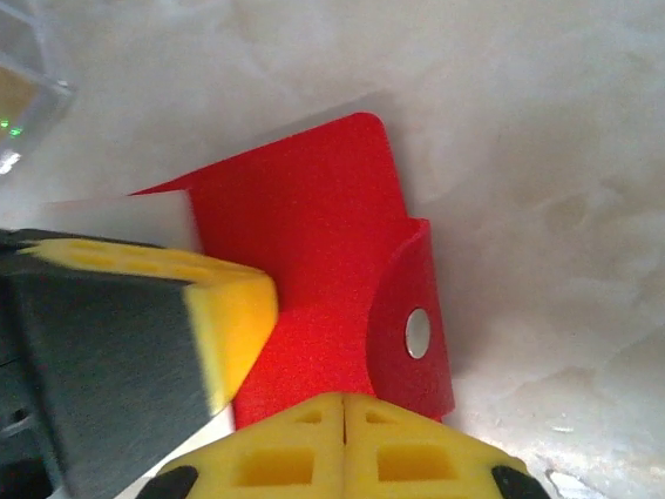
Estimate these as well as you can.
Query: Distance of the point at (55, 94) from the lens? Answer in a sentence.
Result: It's about 190 millimetres away.
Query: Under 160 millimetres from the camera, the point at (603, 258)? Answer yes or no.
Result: Yes.
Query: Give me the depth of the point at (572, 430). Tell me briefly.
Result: About 110 millimetres from the camera.
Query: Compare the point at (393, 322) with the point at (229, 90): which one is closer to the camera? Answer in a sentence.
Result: Pretty sure it's the point at (393, 322).
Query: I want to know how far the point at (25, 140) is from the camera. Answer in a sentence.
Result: I'd say 207 millimetres.
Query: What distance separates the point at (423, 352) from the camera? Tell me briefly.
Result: Looks like 122 millimetres.
